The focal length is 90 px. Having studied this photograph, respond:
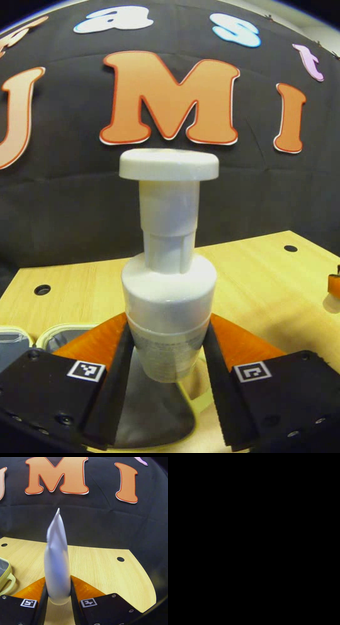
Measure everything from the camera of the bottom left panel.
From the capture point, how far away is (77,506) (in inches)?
18.00

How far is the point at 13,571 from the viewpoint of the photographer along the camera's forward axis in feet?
1.015

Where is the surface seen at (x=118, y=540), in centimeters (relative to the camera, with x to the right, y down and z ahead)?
(24.7, -0.2, 60.7)

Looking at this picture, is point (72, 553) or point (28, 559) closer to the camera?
point (28, 559)

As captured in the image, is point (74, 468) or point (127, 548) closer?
point (74, 468)

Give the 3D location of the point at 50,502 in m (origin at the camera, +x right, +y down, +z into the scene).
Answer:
(-0.175, -0.240, 0.432)

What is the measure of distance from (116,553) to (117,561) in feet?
0.308

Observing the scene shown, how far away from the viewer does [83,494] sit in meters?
0.417

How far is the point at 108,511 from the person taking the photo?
0.477 m

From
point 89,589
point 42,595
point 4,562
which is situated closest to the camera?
point 42,595

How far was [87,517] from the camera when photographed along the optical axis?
0.499 meters

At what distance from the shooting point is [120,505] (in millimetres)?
457

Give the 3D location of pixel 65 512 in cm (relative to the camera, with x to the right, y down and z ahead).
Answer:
(-9.8, -17.9, 47.5)

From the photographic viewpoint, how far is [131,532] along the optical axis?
0.569 metres

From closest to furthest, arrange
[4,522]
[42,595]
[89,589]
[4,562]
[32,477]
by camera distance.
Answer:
1. [42,595]
2. [89,589]
3. [4,562]
4. [32,477]
5. [4,522]

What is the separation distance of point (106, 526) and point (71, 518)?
0.214 m

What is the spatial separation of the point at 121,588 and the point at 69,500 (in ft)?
1.830

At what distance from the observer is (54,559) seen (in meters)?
0.095

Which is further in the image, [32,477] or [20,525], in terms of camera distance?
[20,525]

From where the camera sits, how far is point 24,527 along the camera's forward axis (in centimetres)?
51.4

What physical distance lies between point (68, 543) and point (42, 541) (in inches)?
7.54

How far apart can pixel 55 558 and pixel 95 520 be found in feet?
1.493

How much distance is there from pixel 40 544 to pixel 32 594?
568 millimetres
